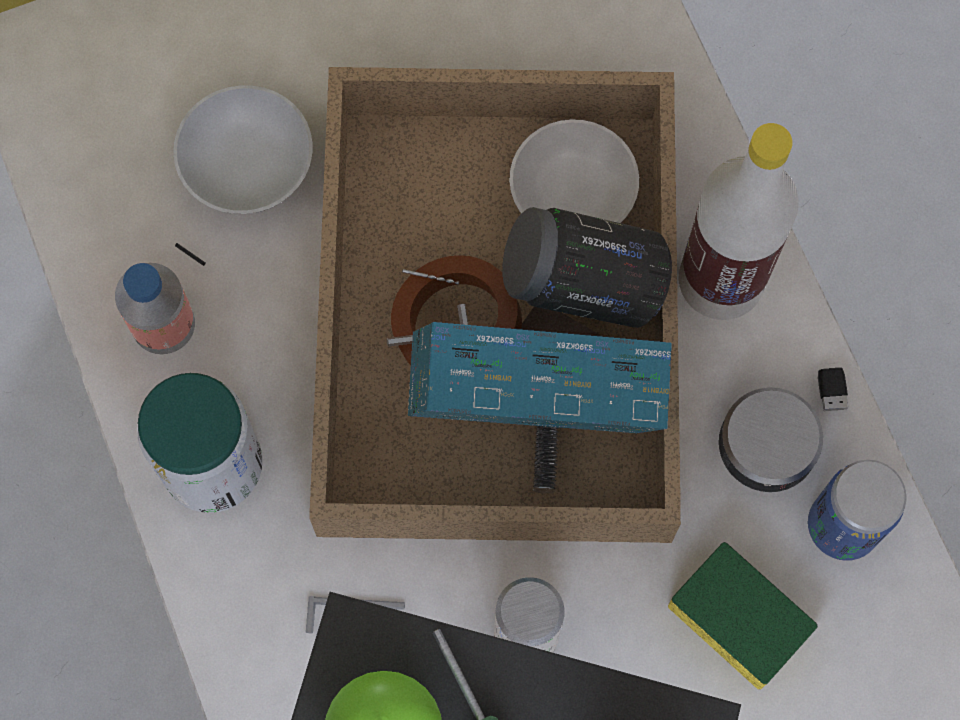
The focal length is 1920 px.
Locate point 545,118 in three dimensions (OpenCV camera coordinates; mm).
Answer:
(59, -218, 1730)

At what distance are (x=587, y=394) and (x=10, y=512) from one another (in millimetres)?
1008

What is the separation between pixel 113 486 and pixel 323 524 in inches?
30.89

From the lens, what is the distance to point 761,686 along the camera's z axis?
1564 millimetres

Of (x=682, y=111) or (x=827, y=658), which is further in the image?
(x=682, y=111)

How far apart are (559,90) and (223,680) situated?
58.1 cm

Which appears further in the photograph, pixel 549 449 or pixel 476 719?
pixel 549 449

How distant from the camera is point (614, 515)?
5.085 ft

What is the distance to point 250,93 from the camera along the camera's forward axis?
5.611 feet

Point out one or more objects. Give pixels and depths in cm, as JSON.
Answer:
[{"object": "plug", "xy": [833, 389], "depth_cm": 164.7}, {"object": "can", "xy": [770, 439], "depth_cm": 161.0}]

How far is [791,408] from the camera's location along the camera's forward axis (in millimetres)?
1618

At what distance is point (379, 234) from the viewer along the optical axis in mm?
1697

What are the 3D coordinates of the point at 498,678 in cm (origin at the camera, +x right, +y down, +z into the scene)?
(1.3, 21.6, 129.9)

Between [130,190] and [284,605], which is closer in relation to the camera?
[284,605]

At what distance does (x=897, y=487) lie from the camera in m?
1.515

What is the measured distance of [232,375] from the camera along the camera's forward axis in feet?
5.453

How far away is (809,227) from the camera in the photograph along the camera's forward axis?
2.390 m

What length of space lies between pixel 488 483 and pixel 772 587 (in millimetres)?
254
